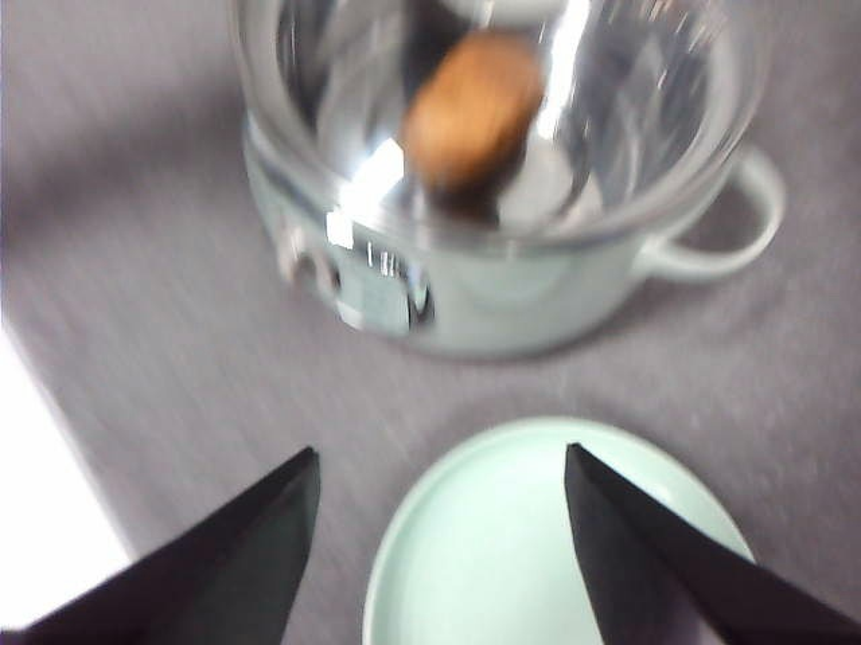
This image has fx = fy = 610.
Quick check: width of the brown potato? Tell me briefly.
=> Just about 59 mm.
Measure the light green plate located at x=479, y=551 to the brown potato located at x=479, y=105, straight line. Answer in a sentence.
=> My estimate is 232 mm.
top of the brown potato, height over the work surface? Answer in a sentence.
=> It reaches 105 mm.
